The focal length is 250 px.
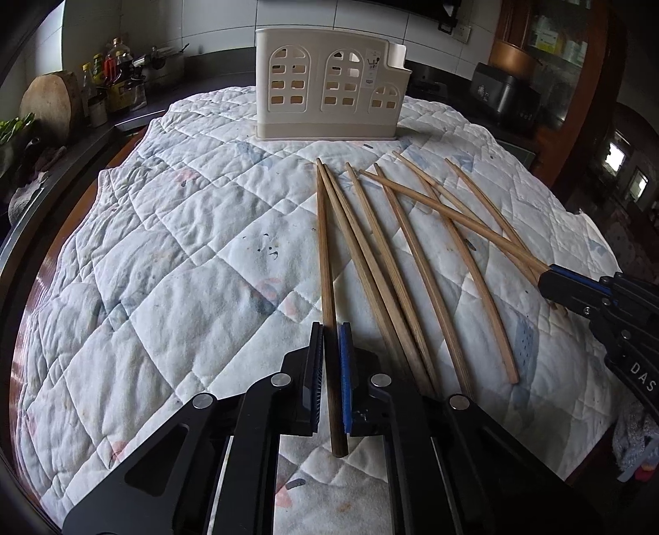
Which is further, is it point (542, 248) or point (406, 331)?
point (542, 248)

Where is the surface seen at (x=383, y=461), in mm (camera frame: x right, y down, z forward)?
(24, 94, 94)

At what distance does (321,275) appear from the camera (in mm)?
155

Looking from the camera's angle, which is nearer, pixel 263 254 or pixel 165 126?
pixel 263 254

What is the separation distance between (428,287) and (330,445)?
0.374ft

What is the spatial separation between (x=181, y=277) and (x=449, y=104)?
3.313 feet

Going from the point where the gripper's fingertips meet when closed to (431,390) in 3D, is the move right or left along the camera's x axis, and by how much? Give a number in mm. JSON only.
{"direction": "right", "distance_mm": 53}

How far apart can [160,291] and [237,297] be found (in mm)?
57

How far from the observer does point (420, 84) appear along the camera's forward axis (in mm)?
742

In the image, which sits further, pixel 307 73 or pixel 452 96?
pixel 452 96

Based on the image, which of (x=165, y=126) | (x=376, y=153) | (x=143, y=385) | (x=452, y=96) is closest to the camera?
(x=143, y=385)

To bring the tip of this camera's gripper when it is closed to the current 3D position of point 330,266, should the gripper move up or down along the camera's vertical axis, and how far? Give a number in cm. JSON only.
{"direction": "up", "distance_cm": 3.4}

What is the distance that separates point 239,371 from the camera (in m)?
0.12

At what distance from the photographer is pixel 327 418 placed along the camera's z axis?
0.350 feet

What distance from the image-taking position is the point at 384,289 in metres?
0.15

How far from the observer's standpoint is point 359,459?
95mm

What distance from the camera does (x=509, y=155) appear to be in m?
0.40

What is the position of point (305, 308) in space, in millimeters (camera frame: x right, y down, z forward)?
(-15, 25, 146)

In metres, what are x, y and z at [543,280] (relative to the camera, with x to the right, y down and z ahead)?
(0.131, 0.009, 0.117)

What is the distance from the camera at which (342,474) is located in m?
0.09

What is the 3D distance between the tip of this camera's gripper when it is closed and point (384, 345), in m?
0.03

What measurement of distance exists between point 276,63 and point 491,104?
38.49 inches

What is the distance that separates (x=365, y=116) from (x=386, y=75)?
0.206 feet

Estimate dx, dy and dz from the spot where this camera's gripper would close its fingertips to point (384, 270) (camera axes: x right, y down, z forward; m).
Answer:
(0.035, -0.032, 0.037)

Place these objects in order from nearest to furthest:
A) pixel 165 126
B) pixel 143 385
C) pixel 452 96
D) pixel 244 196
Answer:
1. pixel 143 385
2. pixel 244 196
3. pixel 165 126
4. pixel 452 96

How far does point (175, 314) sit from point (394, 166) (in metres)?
0.26

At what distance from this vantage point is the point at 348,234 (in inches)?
7.13
